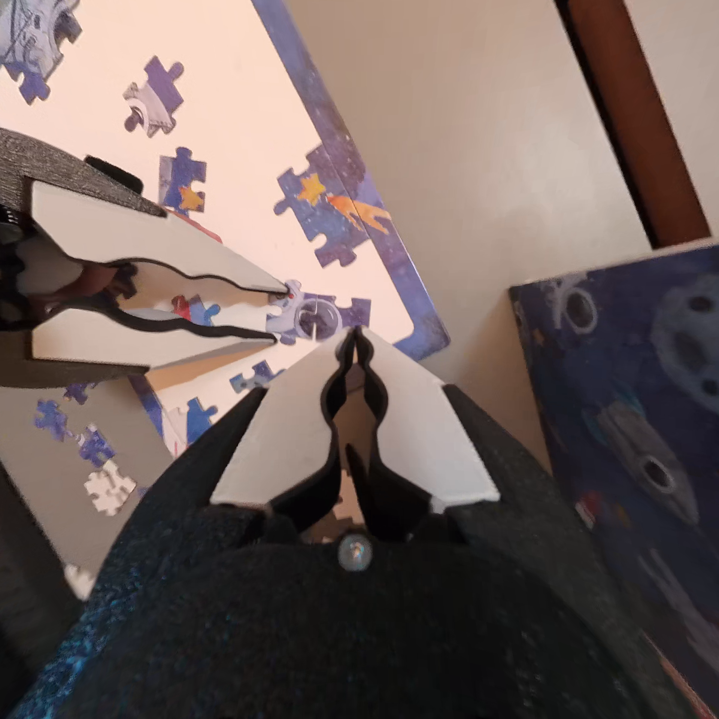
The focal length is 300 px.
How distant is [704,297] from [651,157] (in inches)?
4.39

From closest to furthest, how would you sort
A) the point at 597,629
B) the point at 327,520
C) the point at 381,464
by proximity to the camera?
the point at 597,629 < the point at 381,464 < the point at 327,520

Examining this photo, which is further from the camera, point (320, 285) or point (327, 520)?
point (327, 520)

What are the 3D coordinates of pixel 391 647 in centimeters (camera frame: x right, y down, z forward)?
(0.4, 3.9, 4.1)

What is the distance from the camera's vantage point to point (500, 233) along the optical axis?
0.147 meters

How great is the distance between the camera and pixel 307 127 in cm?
15.8

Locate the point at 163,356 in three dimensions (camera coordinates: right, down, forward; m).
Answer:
(-0.095, -0.002, 0.147)

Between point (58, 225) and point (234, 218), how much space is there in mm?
82

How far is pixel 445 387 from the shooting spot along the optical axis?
0.095 metres

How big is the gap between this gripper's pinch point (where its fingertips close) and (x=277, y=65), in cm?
14.2

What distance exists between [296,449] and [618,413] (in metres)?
0.105

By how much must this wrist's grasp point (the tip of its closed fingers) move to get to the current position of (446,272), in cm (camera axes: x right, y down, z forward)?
(4.6, -3.0, 0.5)

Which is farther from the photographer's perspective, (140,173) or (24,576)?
(24,576)

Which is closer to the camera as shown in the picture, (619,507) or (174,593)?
(174,593)

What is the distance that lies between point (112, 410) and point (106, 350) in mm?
131

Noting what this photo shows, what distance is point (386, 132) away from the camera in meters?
0.150

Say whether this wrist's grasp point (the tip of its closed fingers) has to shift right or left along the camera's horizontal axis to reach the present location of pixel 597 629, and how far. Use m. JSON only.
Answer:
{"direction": "right", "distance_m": 0.037}

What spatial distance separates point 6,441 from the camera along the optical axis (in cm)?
26.9

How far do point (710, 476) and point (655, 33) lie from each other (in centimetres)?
16.8

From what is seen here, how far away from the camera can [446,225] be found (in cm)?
15.2

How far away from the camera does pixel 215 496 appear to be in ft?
0.212

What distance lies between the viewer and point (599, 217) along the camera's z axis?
0.449ft

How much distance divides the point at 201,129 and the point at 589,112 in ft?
0.638

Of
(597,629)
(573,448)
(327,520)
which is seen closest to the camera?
(597,629)

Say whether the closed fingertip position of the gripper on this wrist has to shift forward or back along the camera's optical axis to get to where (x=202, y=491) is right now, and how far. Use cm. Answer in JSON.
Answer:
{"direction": "back", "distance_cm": 8.7}

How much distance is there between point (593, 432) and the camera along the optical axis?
0.384 ft

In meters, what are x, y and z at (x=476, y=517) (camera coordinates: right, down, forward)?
(0.023, 0.032, 0.060)
